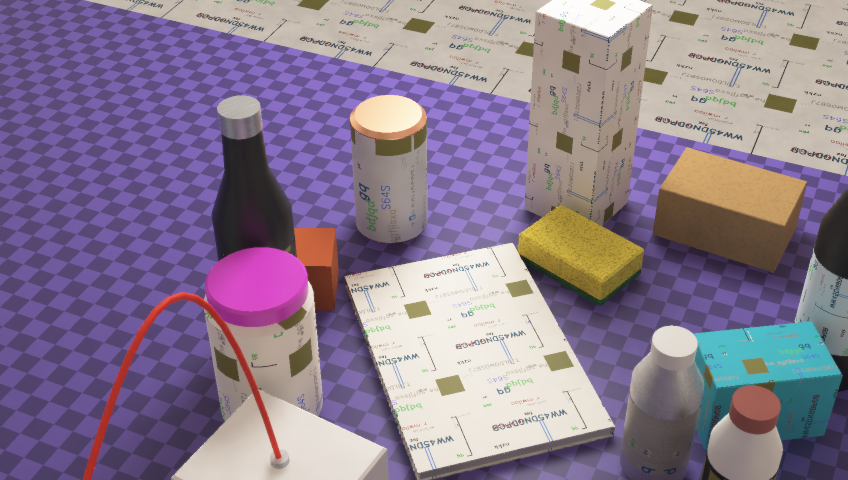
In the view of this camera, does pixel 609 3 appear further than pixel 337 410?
Yes

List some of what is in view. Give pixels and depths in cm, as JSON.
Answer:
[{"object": "jar", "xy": [264, 329], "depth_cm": 82.3}, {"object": "bottle", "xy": [746, 438], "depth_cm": 75.5}]

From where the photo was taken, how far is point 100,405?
928mm

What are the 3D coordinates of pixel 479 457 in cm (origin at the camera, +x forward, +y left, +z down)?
(87.0, -4.1, 15.9)

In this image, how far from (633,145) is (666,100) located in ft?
5.016

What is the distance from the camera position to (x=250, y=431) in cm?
81.2

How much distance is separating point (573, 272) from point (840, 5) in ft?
7.018

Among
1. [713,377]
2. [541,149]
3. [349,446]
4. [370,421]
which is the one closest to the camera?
[349,446]

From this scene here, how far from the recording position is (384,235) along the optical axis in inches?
41.95

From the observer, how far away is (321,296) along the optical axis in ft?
3.279

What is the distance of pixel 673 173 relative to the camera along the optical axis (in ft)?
3.499

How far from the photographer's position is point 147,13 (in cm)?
286.5

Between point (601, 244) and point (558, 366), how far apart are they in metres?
0.138

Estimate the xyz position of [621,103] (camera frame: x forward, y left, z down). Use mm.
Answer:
(1018, -169, -117)

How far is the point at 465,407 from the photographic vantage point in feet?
2.979

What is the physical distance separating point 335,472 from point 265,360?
10.1 cm

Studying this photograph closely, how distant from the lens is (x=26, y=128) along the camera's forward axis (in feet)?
4.018

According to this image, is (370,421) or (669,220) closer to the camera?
(370,421)
